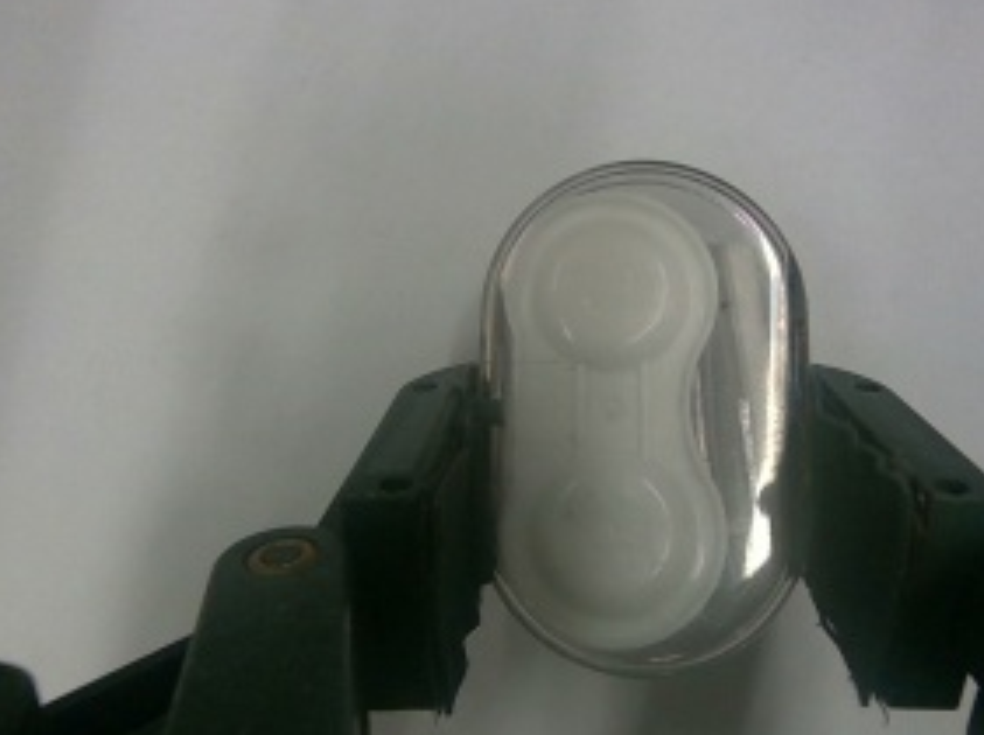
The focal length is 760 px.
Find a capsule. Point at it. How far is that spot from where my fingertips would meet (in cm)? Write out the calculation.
Where the fingertips would meet: at (632, 453), depth ≈ 11.4 cm
Capsule: at (642, 358), depth ≈ 8.0 cm
Ahead = object depth − fingertip depth = 8.0 − 11.4 = -3.4 cm
Right of the fingertips ≈ -0.2 cm
Down from the fingertips ≈ -1.2 cm
Distance = √(ahead² + right² + down²) = √((-3.4)² + (-0.2)² + (-1.2)²) = 3.6 cm
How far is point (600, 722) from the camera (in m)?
0.12
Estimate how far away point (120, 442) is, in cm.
13.1
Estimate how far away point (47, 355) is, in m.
0.13
